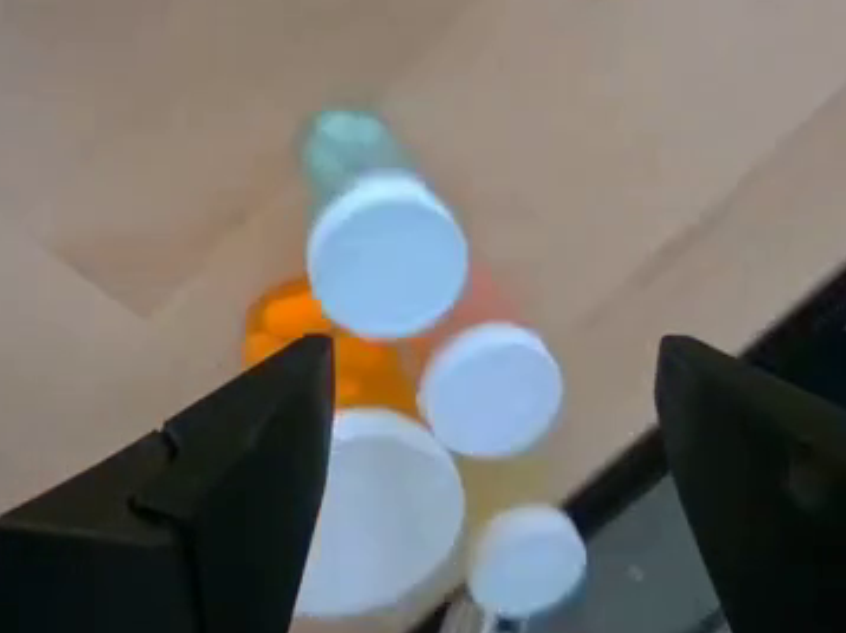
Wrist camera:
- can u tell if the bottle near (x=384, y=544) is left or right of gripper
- I'd say left.
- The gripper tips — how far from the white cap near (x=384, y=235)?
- Around 0.037m to the white cap near (x=384, y=235).
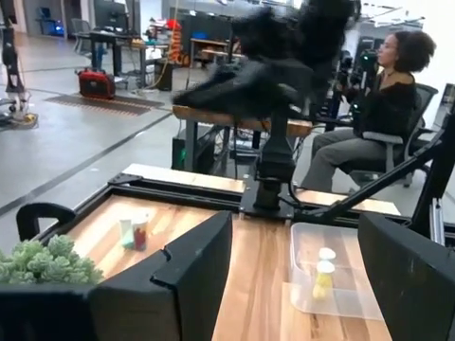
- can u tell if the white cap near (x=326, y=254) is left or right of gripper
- I'd say right.
